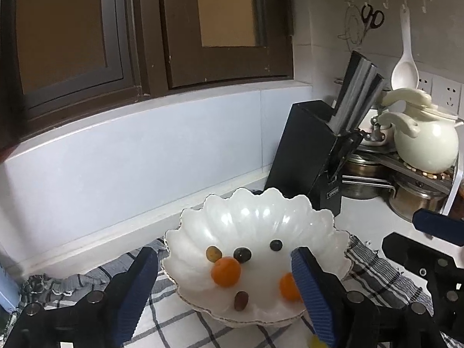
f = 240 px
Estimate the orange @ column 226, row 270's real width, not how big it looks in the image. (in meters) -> 0.042 m
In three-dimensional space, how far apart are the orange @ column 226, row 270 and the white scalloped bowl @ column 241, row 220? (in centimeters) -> 13.7 cm
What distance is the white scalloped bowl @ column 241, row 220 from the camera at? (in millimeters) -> 445 mm
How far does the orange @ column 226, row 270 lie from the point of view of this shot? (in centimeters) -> 32.4 cm
